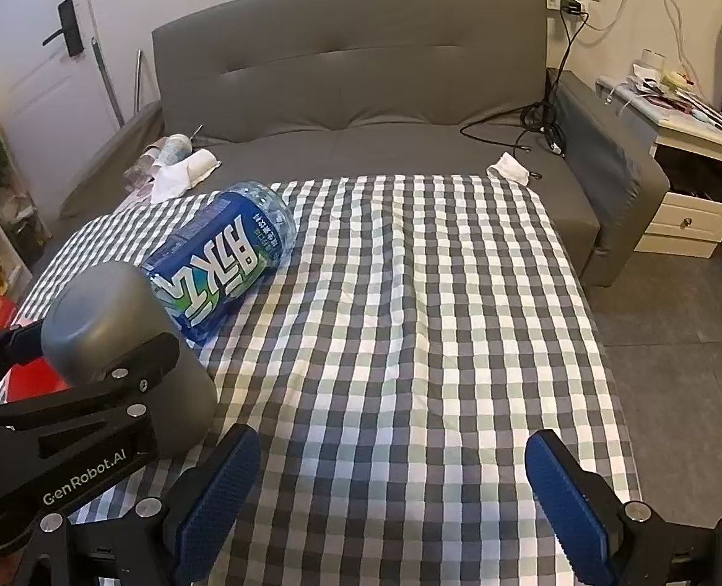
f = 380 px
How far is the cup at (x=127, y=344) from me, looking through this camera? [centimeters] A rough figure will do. Somewhere near 15 cm.
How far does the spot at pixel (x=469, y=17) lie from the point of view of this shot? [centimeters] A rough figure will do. The camera is 79 cm from the spot at pixel (x=469, y=17).
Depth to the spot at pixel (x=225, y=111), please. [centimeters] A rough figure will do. It's about 101 cm away.
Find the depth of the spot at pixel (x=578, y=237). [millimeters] The camera is 670 mm from the spot at pixel (x=578, y=237).
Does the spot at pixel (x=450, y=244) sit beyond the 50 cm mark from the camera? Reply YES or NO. NO.
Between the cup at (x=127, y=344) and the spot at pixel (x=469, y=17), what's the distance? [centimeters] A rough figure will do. 106 cm
